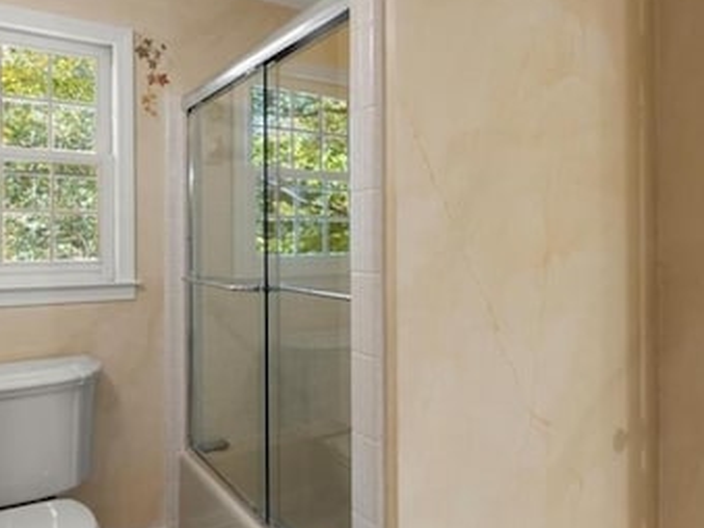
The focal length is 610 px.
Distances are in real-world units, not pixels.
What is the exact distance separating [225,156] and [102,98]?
1.76ft

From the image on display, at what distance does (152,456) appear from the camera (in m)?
2.42

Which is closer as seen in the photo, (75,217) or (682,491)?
(682,491)

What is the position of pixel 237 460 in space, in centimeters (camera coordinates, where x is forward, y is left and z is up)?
(214, 38, -66)

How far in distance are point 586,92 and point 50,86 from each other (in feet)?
6.09

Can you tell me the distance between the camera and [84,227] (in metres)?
2.29

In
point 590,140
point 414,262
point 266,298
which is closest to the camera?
point 414,262

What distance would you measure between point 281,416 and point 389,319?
1.10 meters

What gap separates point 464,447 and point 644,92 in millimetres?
910

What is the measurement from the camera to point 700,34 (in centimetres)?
129

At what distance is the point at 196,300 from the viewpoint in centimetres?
240

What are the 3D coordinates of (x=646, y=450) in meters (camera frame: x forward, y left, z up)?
(1.41, -0.68, -0.43)

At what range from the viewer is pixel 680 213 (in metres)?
1.35

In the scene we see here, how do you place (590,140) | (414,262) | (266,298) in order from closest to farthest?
1. (414,262)
2. (590,140)
3. (266,298)

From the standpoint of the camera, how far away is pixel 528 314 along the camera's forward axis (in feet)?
3.86

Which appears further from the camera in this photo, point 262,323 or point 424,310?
point 262,323

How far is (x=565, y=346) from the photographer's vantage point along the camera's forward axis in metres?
1.24

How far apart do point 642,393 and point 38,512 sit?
171cm

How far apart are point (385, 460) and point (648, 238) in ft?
2.71

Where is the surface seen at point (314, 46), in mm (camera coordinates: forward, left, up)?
(1619, 97, 582)

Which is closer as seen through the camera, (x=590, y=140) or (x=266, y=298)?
(x=590, y=140)

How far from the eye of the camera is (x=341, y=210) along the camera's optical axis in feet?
5.54

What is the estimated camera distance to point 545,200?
46.8 inches
